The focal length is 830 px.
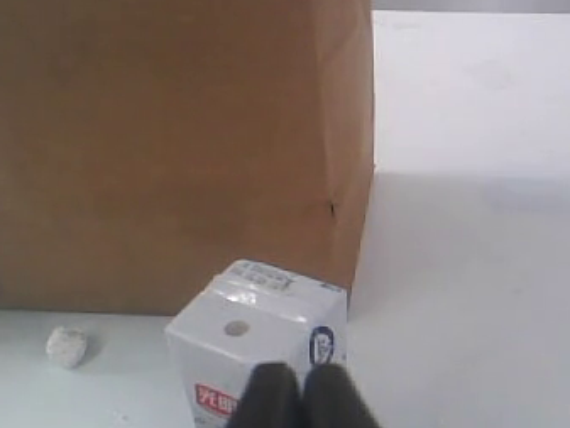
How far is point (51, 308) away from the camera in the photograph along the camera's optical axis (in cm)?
41.6

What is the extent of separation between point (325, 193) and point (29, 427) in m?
0.16

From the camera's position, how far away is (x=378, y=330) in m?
0.39

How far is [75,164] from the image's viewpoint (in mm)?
345

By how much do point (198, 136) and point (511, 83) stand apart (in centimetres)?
33.3

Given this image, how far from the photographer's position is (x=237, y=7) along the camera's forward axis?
28.7cm

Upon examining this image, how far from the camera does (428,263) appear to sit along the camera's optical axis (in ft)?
1.40

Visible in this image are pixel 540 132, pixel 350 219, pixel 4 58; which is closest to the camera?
pixel 4 58

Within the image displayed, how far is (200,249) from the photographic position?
0.37 metres

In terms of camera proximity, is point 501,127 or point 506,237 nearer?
point 506,237

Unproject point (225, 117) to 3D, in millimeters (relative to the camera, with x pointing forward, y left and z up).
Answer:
(319, 23, 37)

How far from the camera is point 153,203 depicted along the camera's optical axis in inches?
13.93

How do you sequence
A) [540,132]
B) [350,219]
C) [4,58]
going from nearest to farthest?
[4,58] → [350,219] → [540,132]

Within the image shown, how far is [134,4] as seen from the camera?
0.29 metres

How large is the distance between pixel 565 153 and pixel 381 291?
0.557ft

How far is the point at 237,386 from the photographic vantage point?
0.26 meters

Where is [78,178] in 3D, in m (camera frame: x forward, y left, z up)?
(0.350, 0.087, 0.015)

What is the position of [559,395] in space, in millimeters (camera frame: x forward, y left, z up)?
(344, -112, -74)

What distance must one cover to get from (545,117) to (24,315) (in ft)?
1.12

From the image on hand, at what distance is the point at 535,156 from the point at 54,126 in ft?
0.97

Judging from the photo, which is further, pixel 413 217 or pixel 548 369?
pixel 413 217

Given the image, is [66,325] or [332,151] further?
[66,325]
